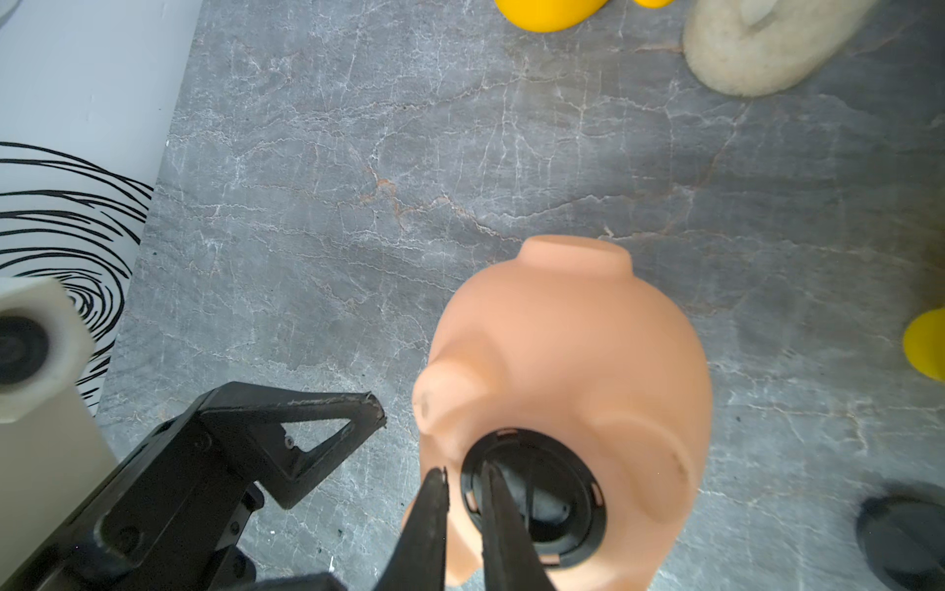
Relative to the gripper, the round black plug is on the right.
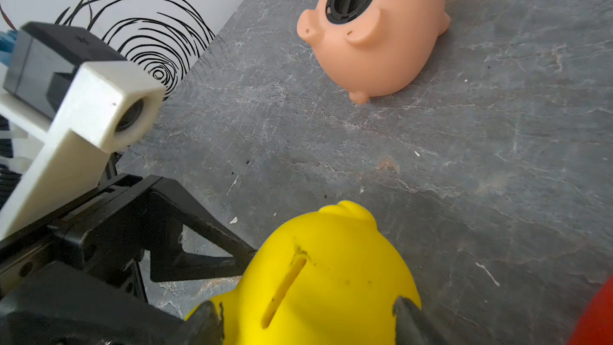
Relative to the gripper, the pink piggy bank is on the right.
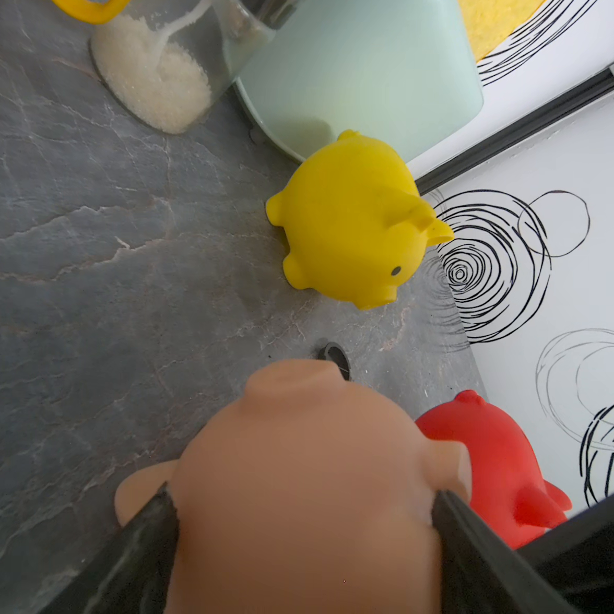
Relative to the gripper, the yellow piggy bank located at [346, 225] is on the right.
